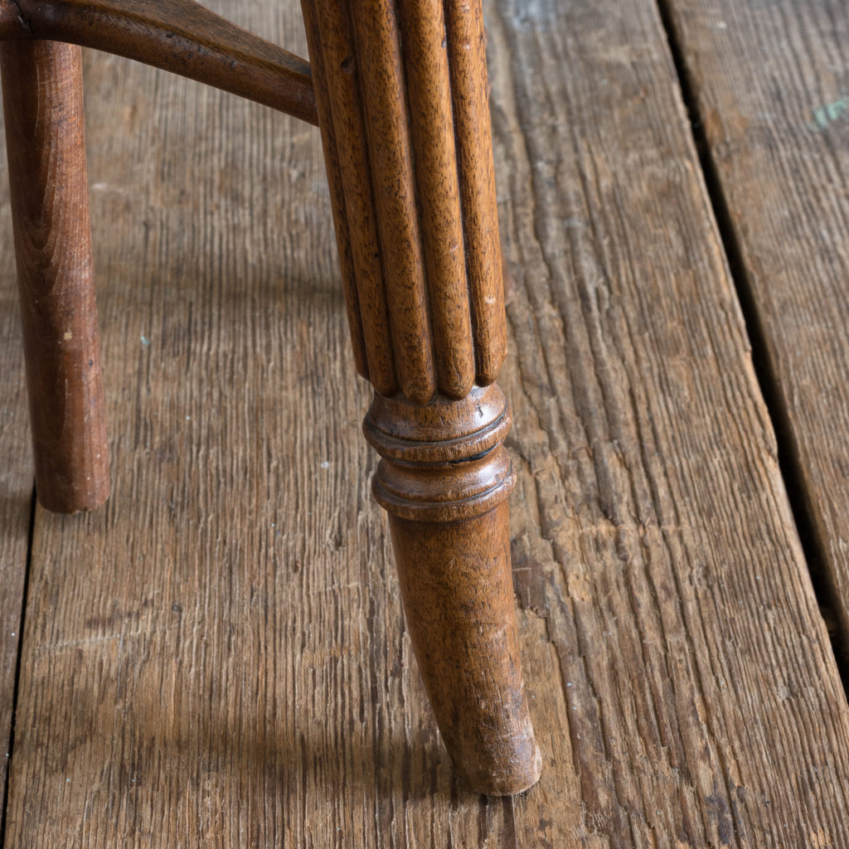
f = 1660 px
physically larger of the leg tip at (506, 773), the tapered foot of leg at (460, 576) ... the tapered foot of leg
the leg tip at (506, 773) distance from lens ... 543 mm
